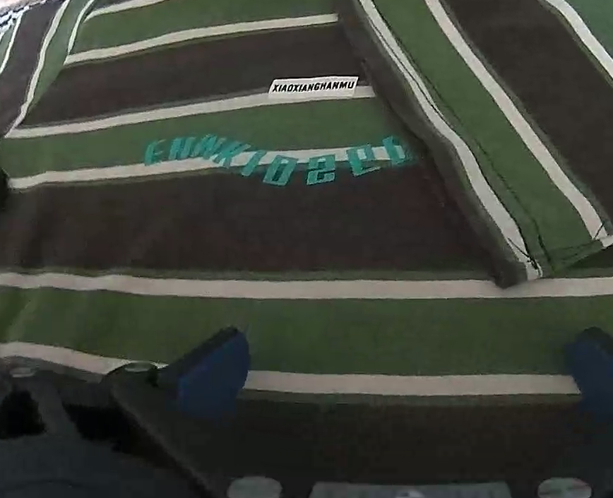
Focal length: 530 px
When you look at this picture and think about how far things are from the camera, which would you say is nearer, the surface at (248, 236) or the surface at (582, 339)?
The surface at (582, 339)
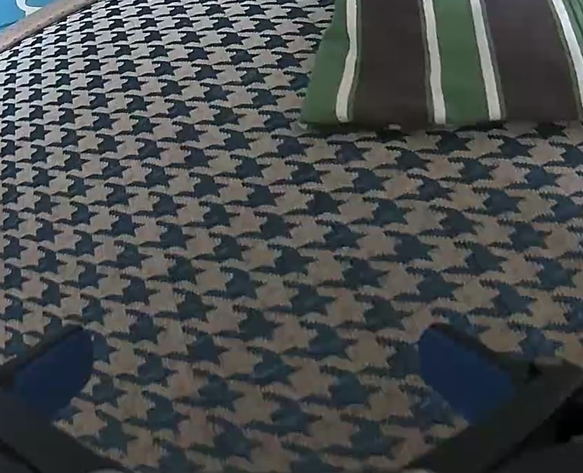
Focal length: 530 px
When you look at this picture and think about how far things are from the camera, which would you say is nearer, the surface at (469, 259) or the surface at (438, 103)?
The surface at (469, 259)
